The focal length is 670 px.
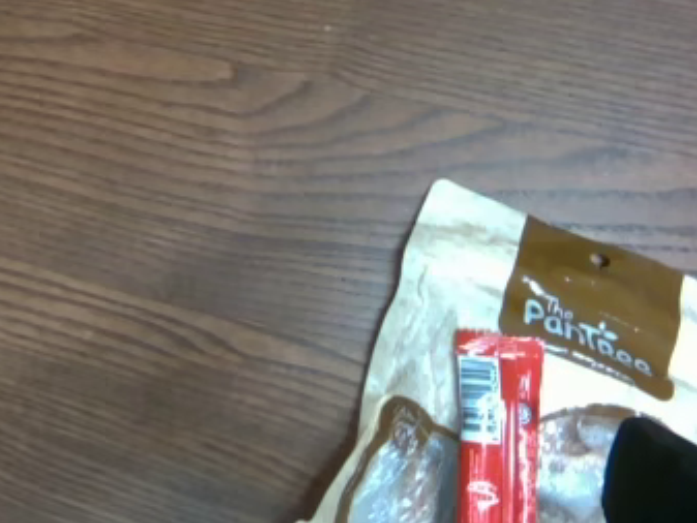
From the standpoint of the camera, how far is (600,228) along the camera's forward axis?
321mm

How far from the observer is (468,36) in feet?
1.086

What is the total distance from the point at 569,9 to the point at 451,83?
0.067 m

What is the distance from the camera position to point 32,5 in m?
0.329

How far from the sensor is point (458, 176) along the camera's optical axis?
0.322 metres

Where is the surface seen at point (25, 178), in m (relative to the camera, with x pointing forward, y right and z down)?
(0.317, -0.163, -0.041)

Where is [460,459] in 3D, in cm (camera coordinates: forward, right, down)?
(27.4, 4.1, 7.6)

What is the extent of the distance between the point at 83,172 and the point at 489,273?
197 mm

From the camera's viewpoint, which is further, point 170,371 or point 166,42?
point 166,42

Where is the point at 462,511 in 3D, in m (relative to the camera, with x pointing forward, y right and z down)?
(0.270, 0.041, 0.094)

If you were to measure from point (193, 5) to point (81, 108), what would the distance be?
0.257 feet

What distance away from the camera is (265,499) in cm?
30.2

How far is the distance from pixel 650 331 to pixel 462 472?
0.098 meters

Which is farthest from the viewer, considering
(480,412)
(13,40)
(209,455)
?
(13,40)

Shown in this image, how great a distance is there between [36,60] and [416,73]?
0.640 ft

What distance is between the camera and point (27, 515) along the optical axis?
298mm

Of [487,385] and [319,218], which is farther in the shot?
[319,218]

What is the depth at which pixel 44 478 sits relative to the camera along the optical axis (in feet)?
0.985

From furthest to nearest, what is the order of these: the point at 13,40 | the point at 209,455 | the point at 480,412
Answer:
the point at 13,40 > the point at 209,455 > the point at 480,412

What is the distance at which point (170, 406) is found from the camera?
306mm

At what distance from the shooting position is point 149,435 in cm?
30.4

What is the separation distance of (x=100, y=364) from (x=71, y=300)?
3.4cm

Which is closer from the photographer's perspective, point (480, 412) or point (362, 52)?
point (480, 412)
